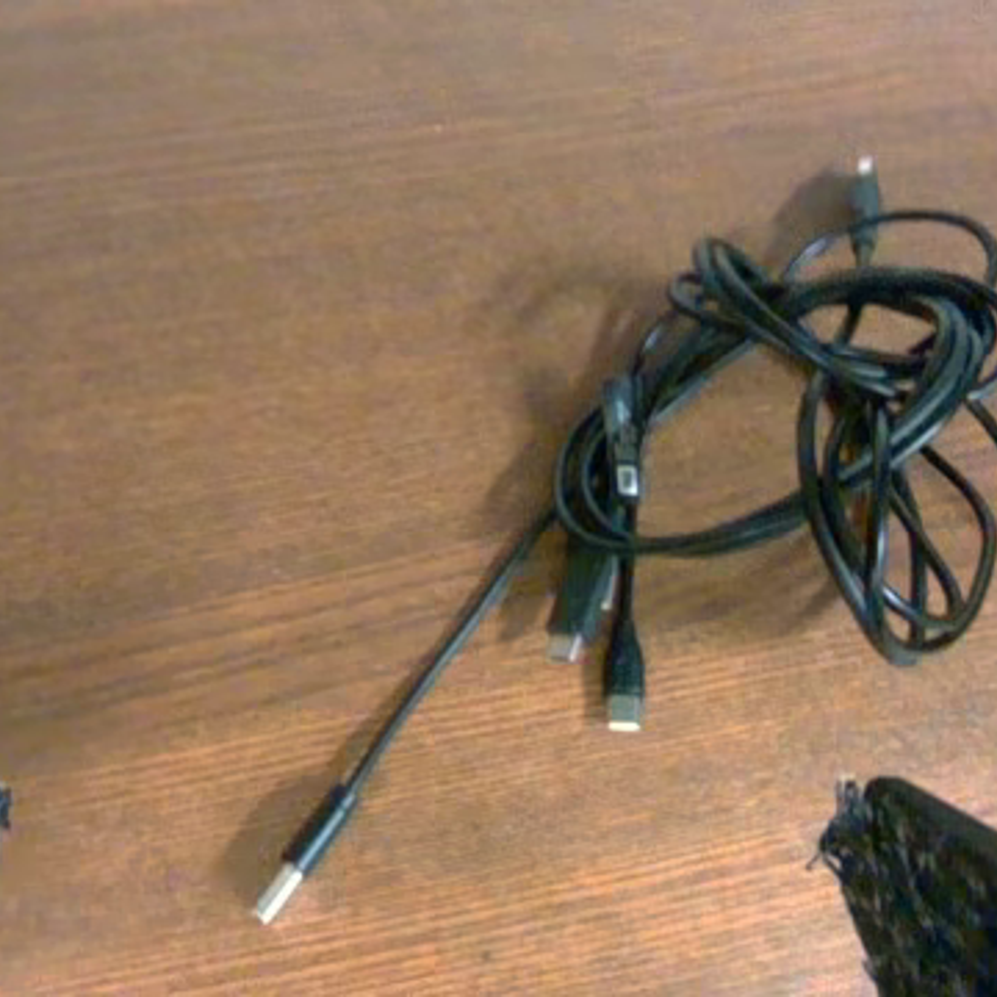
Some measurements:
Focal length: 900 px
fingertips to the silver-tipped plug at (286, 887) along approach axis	0.076 meters
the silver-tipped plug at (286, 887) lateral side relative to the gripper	Left
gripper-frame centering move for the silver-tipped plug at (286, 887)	0.034 meters left and 0.099 meters down
